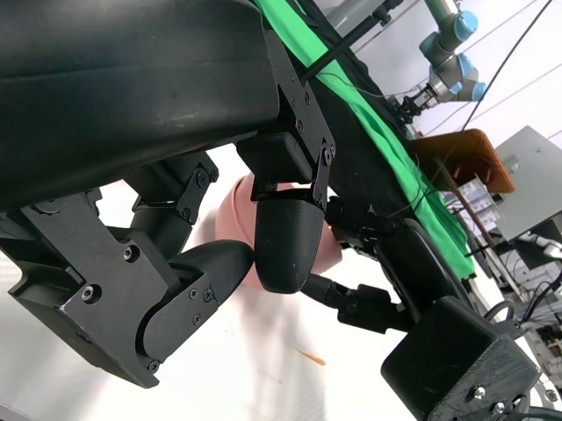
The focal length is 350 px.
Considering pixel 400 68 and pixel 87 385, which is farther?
pixel 400 68

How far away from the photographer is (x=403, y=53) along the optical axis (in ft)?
5.617

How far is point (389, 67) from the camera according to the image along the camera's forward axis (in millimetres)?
1751

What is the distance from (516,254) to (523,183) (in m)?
1.556

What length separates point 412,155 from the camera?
1.222 metres

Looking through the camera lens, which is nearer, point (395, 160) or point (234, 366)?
point (234, 366)

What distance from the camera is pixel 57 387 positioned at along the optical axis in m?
0.176

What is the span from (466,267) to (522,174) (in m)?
0.682

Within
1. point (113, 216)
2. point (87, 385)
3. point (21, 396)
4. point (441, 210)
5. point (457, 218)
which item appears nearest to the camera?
point (21, 396)

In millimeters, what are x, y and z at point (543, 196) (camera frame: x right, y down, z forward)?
(1009, -54, 1351)

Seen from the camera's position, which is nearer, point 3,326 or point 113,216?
point 3,326

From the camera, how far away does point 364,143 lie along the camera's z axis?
0.888 metres

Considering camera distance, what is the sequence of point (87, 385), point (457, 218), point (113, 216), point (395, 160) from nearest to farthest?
point (87, 385), point (113, 216), point (395, 160), point (457, 218)

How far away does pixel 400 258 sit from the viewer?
25.0 centimetres

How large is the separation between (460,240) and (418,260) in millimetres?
1019

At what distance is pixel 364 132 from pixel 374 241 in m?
0.657

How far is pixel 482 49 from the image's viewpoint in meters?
1.708

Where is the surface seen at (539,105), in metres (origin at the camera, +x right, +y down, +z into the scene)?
(1.360, -0.563, 1.845)

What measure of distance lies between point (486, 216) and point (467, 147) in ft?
0.729

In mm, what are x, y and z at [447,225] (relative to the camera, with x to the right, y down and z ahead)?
(516, 49, 1108)

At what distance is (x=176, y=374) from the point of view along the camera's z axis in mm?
227

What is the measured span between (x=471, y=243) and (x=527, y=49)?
3.677ft

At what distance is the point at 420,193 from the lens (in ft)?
3.168
